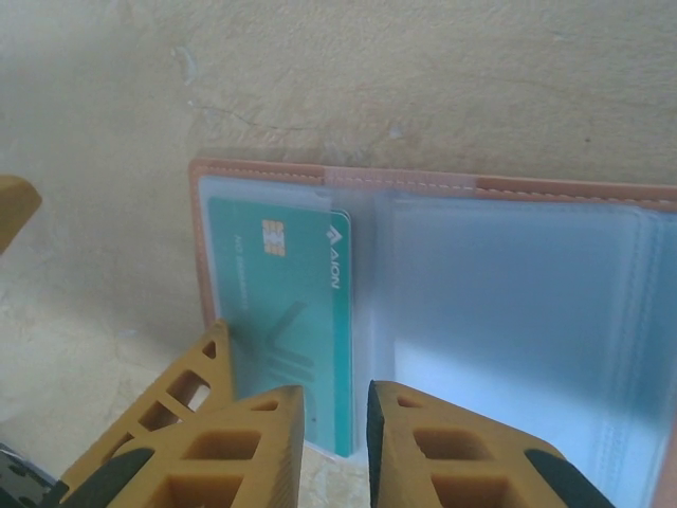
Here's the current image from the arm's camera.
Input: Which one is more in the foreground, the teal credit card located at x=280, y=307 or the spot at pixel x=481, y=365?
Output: The spot at pixel x=481, y=365
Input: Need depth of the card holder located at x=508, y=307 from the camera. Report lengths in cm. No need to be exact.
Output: About 10 centimetres
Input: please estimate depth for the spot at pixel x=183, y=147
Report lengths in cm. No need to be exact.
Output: About 16 centimetres
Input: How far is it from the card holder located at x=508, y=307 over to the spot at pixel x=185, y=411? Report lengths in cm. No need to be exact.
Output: About 9 centimetres
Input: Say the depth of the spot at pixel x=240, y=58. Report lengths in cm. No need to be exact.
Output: About 13 centimetres
